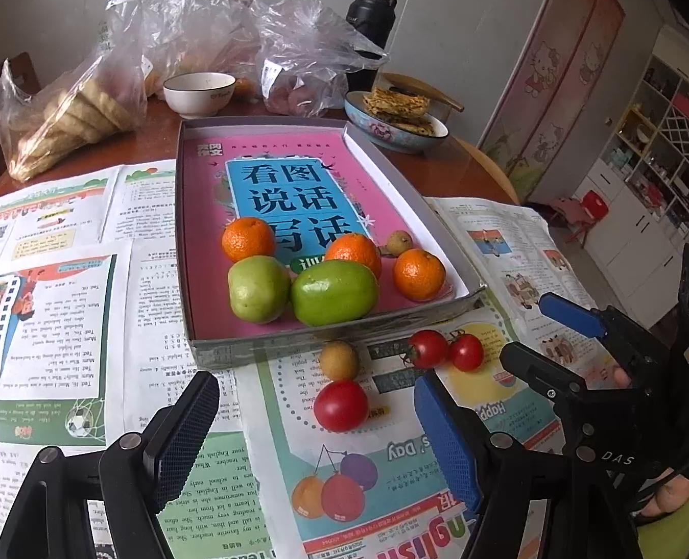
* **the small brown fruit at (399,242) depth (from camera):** 26.7 cm.
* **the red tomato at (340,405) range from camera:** 16.4 cm.
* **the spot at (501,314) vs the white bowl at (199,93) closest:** The spot at (501,314).
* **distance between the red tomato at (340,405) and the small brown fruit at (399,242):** 15.2 cm.
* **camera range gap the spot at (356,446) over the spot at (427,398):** 7.0 cm.
